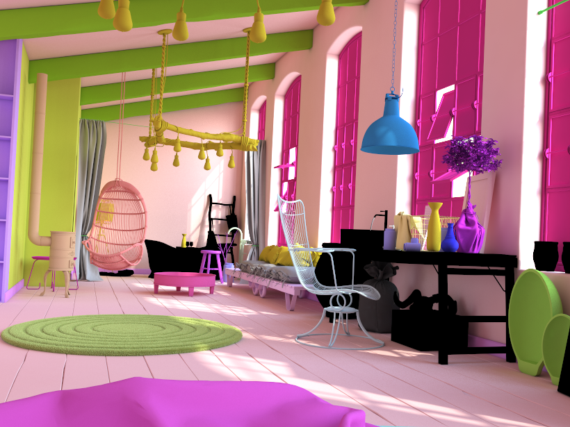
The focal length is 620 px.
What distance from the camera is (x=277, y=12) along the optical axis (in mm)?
7355

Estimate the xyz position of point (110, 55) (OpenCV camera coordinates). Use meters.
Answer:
(-2.40, -2.19, 8.64)

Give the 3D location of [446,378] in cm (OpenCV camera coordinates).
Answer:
(104, 107, 393)

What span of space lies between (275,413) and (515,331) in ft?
10.6

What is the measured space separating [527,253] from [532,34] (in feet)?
5.64

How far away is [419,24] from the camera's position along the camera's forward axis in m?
6.79

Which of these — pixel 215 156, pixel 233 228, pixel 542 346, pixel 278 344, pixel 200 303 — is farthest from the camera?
pixel 215 156

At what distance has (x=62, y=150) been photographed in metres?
9.34

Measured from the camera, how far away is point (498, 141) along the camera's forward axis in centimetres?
501

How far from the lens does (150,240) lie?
11.6m

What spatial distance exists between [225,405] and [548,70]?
13.8 feet

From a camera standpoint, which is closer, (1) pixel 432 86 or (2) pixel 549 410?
(2) pixel 549 410

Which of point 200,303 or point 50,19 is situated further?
point 200,303

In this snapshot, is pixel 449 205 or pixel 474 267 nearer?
pixel 474 267

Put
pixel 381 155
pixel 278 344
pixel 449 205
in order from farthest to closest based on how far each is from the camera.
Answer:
1. pixel 381 155
2. pixel 449 205
3. pixel 278 344

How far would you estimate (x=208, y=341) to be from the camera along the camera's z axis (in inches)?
185

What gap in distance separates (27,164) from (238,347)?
5512 mm

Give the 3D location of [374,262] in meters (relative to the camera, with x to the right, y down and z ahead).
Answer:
(0.87, 0.48, 5.99)

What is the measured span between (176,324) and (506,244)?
291 cm

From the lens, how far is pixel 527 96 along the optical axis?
4748mm

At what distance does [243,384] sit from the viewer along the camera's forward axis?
1673mm

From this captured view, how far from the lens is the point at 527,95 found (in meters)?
4.75

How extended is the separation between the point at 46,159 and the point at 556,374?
25.4ft
